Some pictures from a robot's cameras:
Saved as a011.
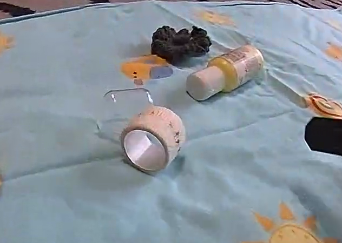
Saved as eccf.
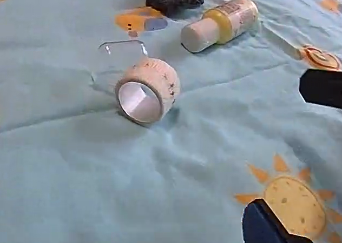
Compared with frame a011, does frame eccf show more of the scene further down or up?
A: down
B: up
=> A
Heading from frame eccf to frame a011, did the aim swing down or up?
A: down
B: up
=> B
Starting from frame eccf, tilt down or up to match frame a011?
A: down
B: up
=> B
